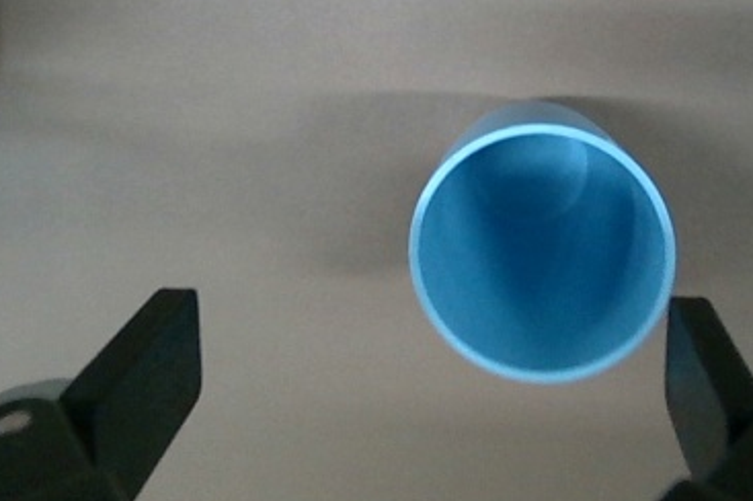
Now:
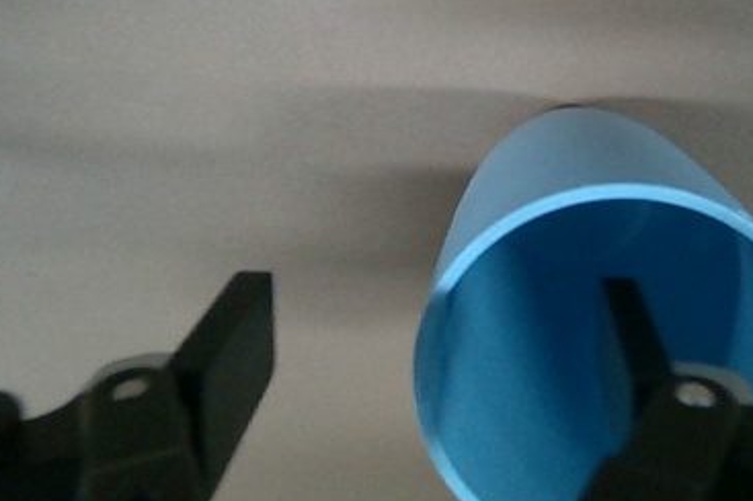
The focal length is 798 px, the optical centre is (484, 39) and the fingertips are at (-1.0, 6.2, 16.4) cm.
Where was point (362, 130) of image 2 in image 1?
[377, 125]
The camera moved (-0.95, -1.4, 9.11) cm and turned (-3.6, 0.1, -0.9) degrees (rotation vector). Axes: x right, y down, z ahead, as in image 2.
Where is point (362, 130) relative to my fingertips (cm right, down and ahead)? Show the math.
Match in image 1: (377, 125)
Lens distortion: small
Without the rotation = (377, 125) rotated by (3.6, -0.1, 0.9) degrees = (375, 73)
Shift in y = 73 − 130 = -57 px
Pixels from centre = 73 − 39 = 34 px
Depth = (focal length × move down − pixels from centre × move ahead) / shift = (798 × (-1.4) − 34 × 9.11) / (-57) = (-1117.2 − 309.74) / (-57) = -1426.94 / (-57) = 25.0 cm
Right of the camera = (x − centre x) × depth / focal length = (362 − 484) × 25.0 / 798 = -3.8 cm
Down from the camera = (y − centre y) × depth / focal length = (130 − 39) × 25.0 / 798 = 2.9 cm
Offset = (right, down, depth) − fingertips = (-3.8, 2.9, 25.0) − (-1.0, 6.2, 16.4) = (-2.8, -3.3, 8.6) cm
Between the fingers? no
